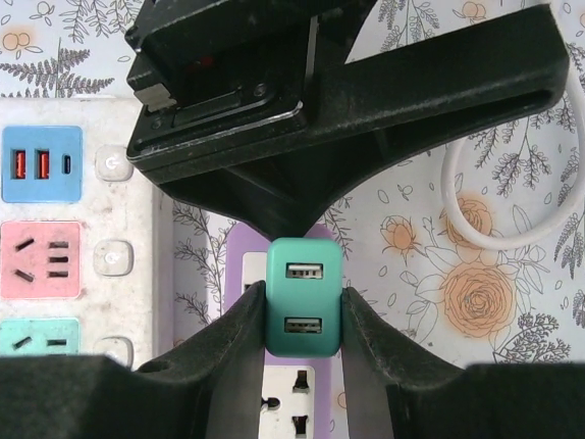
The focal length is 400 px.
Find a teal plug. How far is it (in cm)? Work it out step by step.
Pixel: (303, 265)
Edges: (304, 238), (304, 357)
Span in pixels = 357 - 238 = 119 px
True span ≈ 3.9 cm
Distance from the camera = focal length * true span / span in pixels = 400 * 3.9 / 119 = 13.1 cm
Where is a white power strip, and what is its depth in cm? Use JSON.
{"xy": [76, 270], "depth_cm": 17.3}
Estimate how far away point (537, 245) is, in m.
0.22
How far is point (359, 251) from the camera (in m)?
0.21
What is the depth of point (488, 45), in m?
0.08
